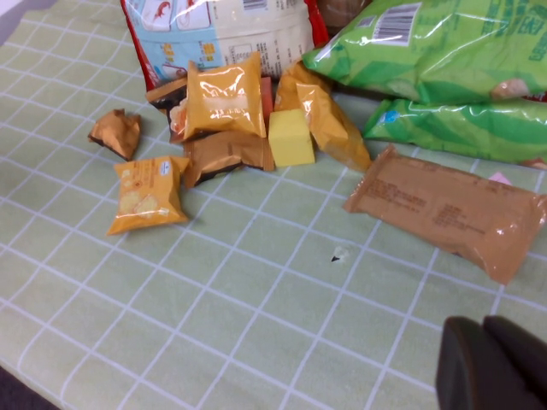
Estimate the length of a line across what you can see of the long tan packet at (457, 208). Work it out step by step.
Real span ≈ 13.2 cm
Edges: (370, 167), (532, 243)
Span in pixels = √((532 − 370)² + (243 − 167)²) = 179 px
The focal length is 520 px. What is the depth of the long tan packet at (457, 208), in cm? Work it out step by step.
Depth = focal length × real span ÷ span in pixels = 520 × 13.2 ÷ 179 = 38.3 cm
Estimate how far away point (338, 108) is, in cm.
43.2
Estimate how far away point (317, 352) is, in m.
0.348
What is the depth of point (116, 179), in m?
0.474
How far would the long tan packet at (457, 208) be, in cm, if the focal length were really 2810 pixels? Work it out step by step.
Depth = focal length × real span ÷ span in pixels = 2810 × 13.2 ÷ 179 = 207.2 cm
